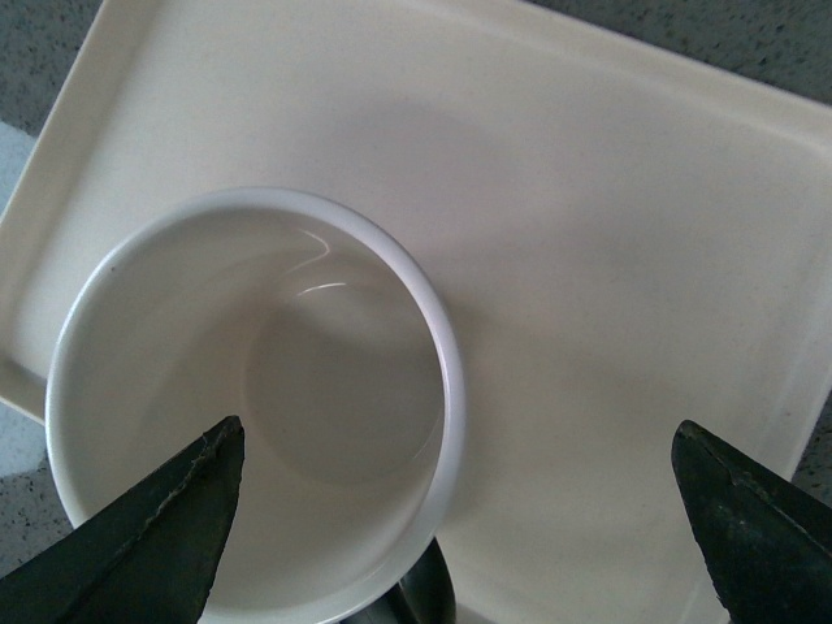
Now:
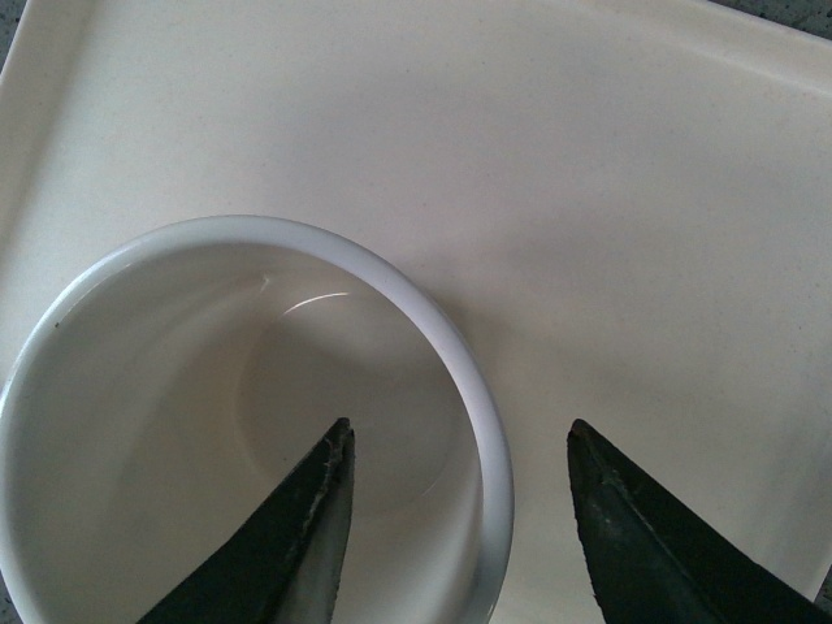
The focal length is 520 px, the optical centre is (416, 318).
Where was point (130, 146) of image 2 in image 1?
[165, 153]
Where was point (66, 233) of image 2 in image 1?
[104, 225]
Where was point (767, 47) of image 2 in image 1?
[714, 86]
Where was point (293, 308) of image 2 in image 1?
[299, 296]
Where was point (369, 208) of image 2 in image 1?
[370, 212]
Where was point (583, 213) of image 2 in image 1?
[555, 222]
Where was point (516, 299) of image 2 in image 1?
[496, 294]
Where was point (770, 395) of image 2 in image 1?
[718, 386]
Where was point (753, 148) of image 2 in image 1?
[704, 171]
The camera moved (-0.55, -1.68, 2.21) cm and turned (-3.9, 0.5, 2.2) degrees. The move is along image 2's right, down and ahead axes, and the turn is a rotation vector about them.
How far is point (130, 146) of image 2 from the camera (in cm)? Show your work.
In image 1: (165, 153)
Lens distortion: small
With the camera's turn undone = (165, 153) rotated by (3.9, -0.5, -2.2) degrees = (146, 123)
Disparity in y = 123 - 146 = -23 px
Pixels from centre = 123 - 318 = -195 px
Depth = (focal length * move down - pixels from centre * move ahead) / disparity = (520 * (-1.68) - (-195) * 2.21) / (-23) = (-873.6 - (-430.95)) / (-23) = -442.65 / (-23) = 19.2 cm
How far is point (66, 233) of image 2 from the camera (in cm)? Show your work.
In image 1: (104, 225)
Lens distortion: small
With the camera's turn undone = (104, 225) rotated by (3.9, -0.5, -2.2) degrees = (89, 200)
Disparity in y = 200 - 233 = -33 px
Pixels from centre = 200 - 318 = -118 px
Depth = (focal length * move down - pixels from centre * move ahead) / disparity = (520 * (-1.68) - (-118) * 2.21) / (-33) = (-873.6 - (-260.78)) / (-33) = -612.82 / (-33) = 18.6 cm
